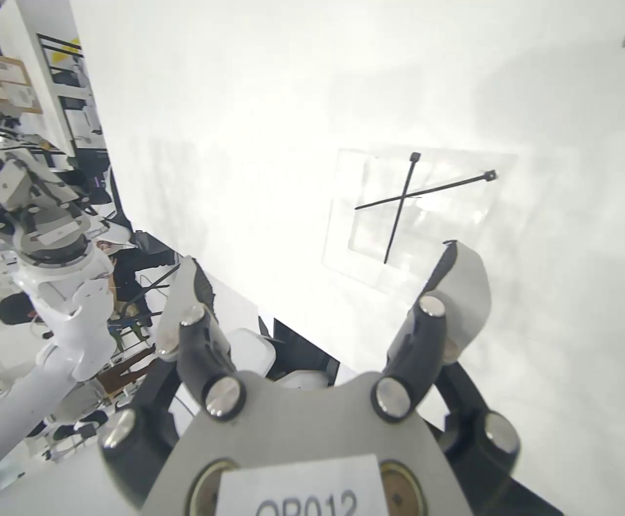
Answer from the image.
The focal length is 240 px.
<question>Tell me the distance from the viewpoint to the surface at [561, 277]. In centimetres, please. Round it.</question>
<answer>13 cm</answer>
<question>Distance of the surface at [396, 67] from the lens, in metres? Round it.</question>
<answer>0.15 m</answer>
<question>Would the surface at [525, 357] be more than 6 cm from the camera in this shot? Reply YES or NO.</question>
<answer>YES</answer>
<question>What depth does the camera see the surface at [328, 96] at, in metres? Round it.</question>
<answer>0.18 m</answer>
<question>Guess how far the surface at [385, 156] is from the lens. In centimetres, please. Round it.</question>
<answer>17 cm</answer>
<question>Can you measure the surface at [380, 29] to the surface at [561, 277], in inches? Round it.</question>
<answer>8 in</answer>
